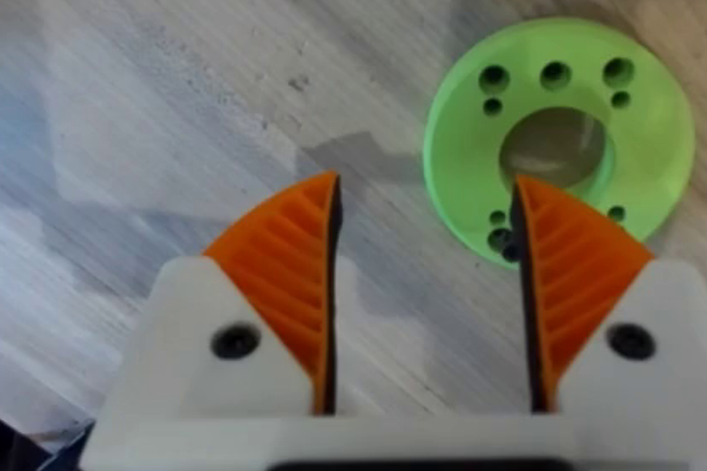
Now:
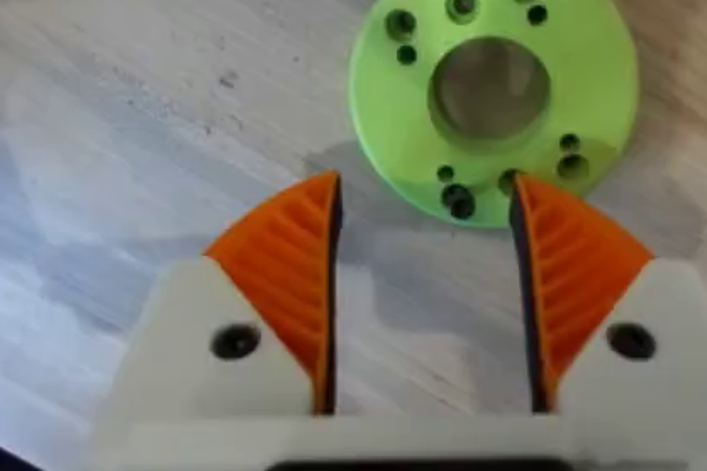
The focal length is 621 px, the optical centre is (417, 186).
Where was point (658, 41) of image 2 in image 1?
[706, 137]
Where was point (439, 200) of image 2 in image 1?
[487, 240]
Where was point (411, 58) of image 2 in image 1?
[495, 110]
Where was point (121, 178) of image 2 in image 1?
[159, 152]
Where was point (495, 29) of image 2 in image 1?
[580, 103]
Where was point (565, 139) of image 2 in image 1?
[613, 210]
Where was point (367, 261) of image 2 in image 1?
[388, 275]
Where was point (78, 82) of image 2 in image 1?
[139, 50]
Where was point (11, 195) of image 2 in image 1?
[33, 144]
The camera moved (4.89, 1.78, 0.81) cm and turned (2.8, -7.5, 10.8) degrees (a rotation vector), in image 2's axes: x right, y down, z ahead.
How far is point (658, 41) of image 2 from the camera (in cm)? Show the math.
Same point in image 1: (706, 137)
Lens distortion: small
Without the rotation = (706, 137) rotated by (-2.8, 7.5, -10.8) degrees = (797, 100)
Shift in x = 797 - 658 = 139 px
Pixels from centre = 797 - 417 = 380 px
Depth = (focal length * move right - pixels from centre * move ahead) / shift = (621 * 4.89 - 380 * 0.81) / 139 = (3036.69 - 307.8) / 139 = 2728.89 / 139 = 19.6 cm
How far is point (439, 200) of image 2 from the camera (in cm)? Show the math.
Same point in image 1: (487, 240)
Lens distortion: small
Without the rotation = (487, 240) rotated by (-2.8, 7.5, -10.8) degrees = (583, 250)
Shift in x = 583 - 439 = 144 px
Pixels from centre = 583 - 417 = 166 px
Depth = (focal length * move right - pixels from centre * move ahead) / shift = (621 * 4.89 - 166 * 0.81) / 144 = (3036.69 - 134.46) / 144 = 2902.23 / 144 = 20.2 cm
